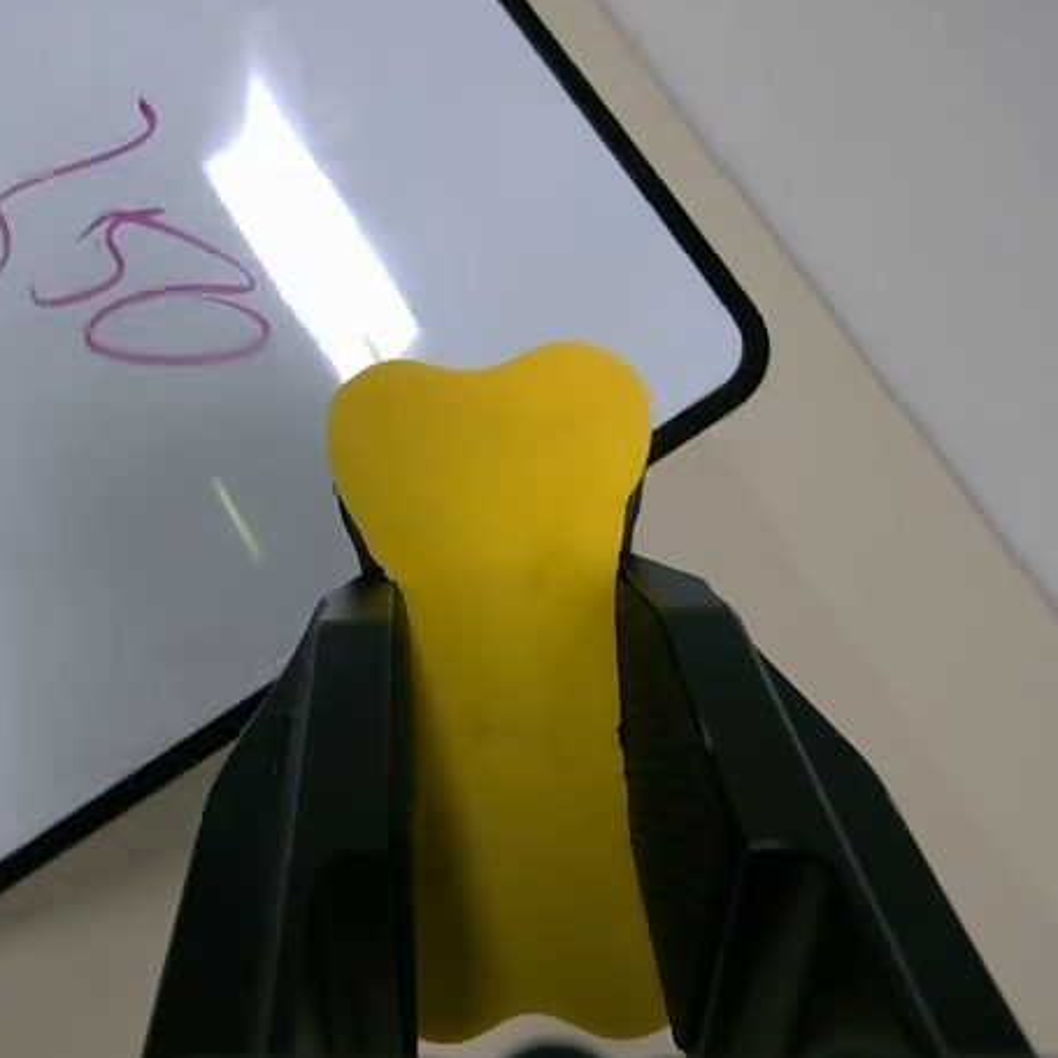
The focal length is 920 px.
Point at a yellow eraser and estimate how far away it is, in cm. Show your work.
Location: (494, 491)
Edge pixels: (486, 368), (504, 1019)
Size in pixels = √((504 - 486)² + (1019 - 368)²) = 651 px
Real size ≈ 6.4 cm
Distance = focal length × real size / size in pixels = 920 × 6.4 / 651 = 9.0 cm
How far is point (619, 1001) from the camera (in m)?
0.085
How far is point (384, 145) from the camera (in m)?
0.185
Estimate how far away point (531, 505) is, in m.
0.092
